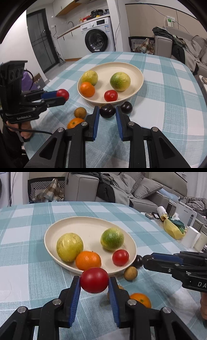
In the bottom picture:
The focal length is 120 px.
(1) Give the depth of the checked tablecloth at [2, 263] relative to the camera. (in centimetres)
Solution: The checked tablecloth at [2, 263] sits about 16.1 cm away.
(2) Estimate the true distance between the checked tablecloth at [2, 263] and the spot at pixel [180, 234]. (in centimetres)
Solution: Estimated: 82.4 cm.
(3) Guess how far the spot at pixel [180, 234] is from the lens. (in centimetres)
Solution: Estimated at 61.5 cm.
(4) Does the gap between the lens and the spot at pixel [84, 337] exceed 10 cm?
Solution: Yes.
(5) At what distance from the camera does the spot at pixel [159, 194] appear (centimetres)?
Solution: Looks like 136.3 cm.
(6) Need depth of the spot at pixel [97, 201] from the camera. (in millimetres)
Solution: Estimated at 1015 mm.
